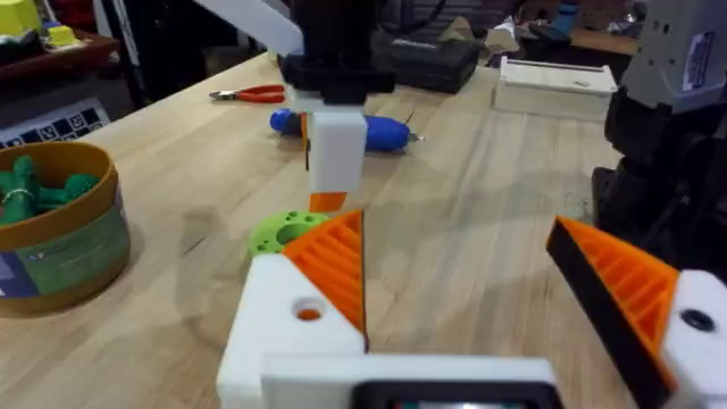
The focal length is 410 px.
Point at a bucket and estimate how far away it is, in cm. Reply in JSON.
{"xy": [64, 248], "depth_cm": 32.2}
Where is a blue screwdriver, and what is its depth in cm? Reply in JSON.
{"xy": [390, 135], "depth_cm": 56.3}
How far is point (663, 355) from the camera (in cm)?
13.9
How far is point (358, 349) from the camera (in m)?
0.123
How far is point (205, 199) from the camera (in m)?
0.491
